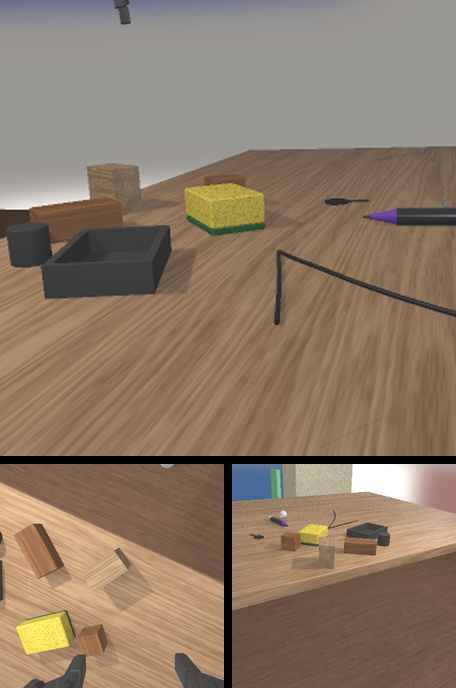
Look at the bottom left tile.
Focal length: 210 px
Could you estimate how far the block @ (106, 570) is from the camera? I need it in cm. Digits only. 32.3
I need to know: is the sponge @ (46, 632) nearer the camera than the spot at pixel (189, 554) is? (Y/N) Y
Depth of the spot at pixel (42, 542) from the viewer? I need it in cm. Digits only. 35.6
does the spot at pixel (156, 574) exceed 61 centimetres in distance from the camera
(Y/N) N
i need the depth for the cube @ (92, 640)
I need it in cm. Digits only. 37.2
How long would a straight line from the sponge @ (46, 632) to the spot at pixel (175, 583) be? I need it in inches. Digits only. 9.6
